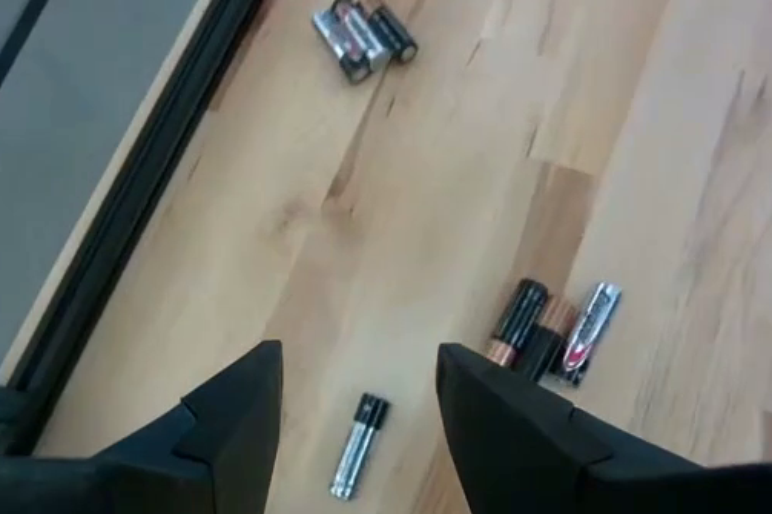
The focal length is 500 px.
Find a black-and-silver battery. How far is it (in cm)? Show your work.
Position in the image: (370, 413)
Opposite edges: (341, 499), (377, 397)
Size in the image = sqrt((377 - 341)^2 + (499 - 397)^2) = 108 px
Actual size ≈ 5.1 cm
Depth = focal length * actual size / size in the image = 500 * 5.1 / 108 = 23.6 cm
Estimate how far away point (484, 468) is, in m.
0.083
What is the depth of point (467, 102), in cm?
27.6
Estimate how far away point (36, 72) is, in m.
1.503
